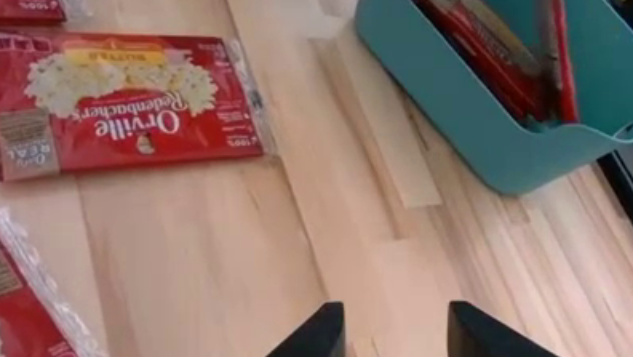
1. If the red popcorn bag seen at (91, 101) must leave the photo by the nearest side, which way does it travel, left or right?
Left.
2. Suppose the left side of the image were blacked out. Would the red popcorn bag seen at (91, 101) be hidden?
Yes.
